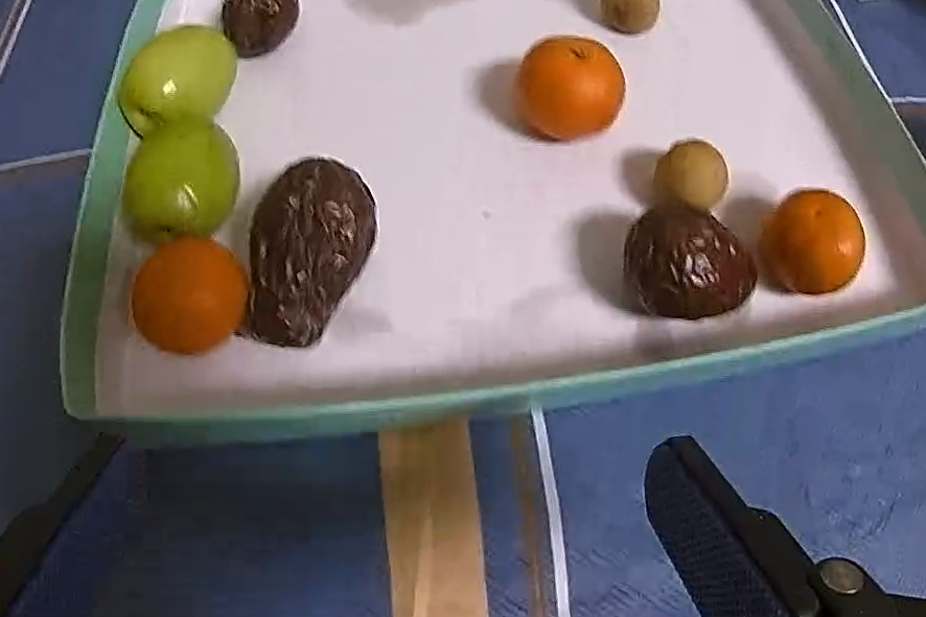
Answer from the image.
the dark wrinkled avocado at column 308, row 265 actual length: 2 inches
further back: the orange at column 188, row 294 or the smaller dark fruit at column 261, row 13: The smaller dark fruit
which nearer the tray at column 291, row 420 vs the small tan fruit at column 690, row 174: The tray
